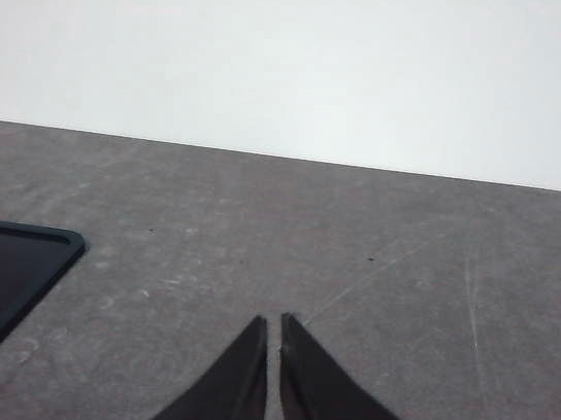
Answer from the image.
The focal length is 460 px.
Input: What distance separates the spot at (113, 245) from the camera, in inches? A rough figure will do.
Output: Roughly 17 inches from the viewpoint.
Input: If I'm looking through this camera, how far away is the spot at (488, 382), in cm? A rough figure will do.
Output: Roughly 33 centimeters.
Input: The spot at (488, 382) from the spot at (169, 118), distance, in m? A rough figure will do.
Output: I get 0.57 meters.
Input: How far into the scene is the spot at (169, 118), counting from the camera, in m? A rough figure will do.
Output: Estimated at 0.72 meters.
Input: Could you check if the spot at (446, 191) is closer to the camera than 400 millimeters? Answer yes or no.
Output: No
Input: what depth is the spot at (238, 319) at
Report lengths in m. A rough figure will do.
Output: I'd estimate 0.36 meters.
